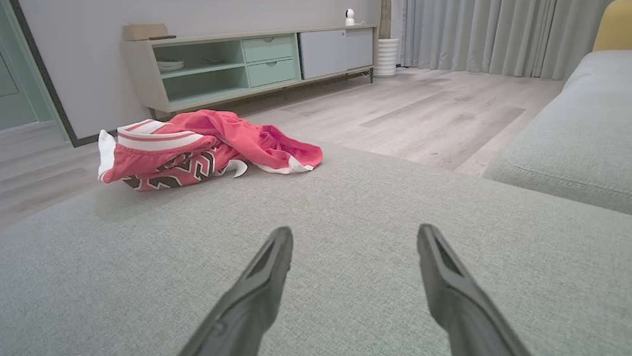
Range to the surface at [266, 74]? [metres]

I'd estimate 2.268 m.

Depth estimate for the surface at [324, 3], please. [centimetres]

Roughly 288.0 cm.

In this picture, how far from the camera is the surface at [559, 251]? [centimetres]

I'd say 22.2 cm.

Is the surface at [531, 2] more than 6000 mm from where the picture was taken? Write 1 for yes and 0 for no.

0

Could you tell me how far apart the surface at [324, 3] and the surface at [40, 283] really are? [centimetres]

Roughly 307.1 cm.

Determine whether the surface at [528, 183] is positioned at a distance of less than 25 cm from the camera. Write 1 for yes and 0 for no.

0

